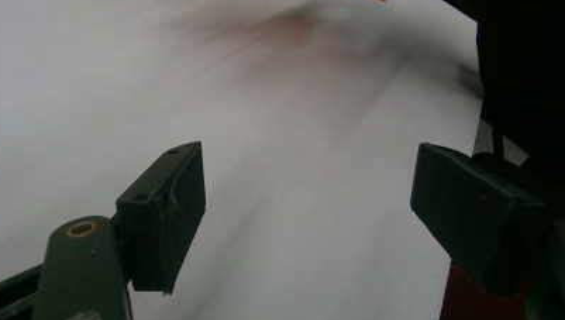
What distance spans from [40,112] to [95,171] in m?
0.05

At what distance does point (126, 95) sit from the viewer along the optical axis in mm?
186

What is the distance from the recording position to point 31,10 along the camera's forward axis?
0.642ft

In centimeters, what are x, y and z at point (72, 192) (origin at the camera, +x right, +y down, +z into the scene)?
(-10.2, 1.6, 14.6)

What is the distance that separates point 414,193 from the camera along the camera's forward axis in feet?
0.34

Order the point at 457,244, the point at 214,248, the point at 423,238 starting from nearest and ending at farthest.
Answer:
the point at 457,244 < the point at 214,248 < the point at 423,238

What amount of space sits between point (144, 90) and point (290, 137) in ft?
0.33

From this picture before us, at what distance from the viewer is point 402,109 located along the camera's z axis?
0.27 m

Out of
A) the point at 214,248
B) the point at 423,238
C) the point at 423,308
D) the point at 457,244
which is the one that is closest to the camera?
the point at 457,244

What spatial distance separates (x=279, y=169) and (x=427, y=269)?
0.11m

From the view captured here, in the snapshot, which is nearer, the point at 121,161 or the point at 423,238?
the point at 121,161

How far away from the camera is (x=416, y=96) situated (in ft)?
0.95

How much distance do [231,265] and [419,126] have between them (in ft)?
0.66

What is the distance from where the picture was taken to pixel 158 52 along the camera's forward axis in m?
0.21

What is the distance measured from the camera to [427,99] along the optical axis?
0.962 ft

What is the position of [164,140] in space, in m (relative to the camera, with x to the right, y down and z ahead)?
(-0.069, -0.012, 0.178)

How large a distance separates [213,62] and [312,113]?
83mm

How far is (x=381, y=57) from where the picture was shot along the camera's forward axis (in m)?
0.31

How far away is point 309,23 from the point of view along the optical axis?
30.0 centimetres

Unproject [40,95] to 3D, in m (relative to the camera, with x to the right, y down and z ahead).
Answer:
(-0.135, -0.036, 0.167)

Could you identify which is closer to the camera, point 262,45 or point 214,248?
point 214,248

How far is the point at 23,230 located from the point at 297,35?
246mm
